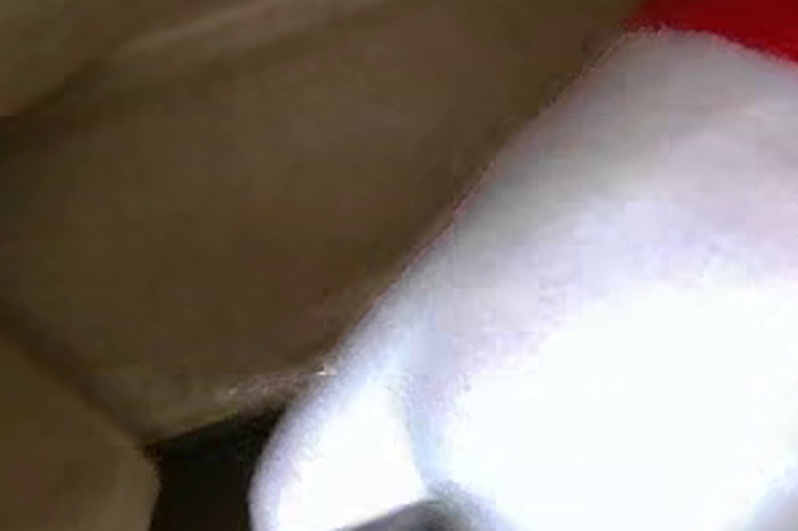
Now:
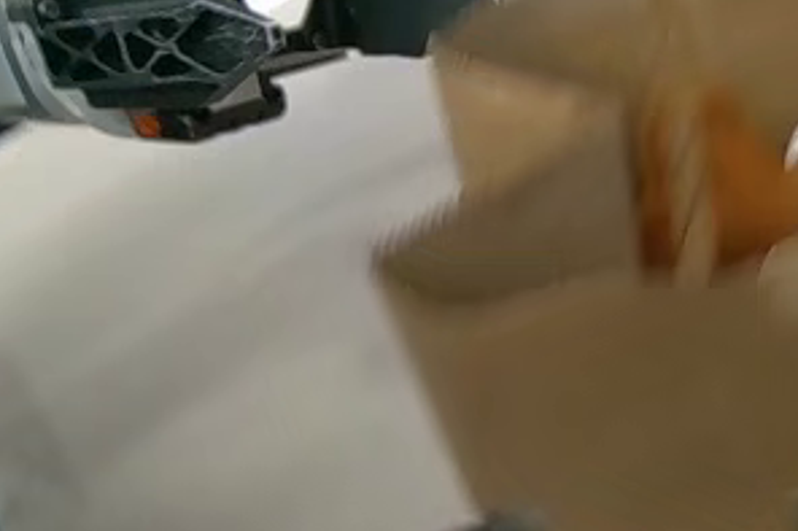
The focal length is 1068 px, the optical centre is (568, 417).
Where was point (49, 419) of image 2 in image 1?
out of view
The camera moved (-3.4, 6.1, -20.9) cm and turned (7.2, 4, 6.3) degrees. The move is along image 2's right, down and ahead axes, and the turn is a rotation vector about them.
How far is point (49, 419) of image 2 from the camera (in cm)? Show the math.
Same point in image 1: out of view, so can't triangulate
Depth ~ 40.7 cm
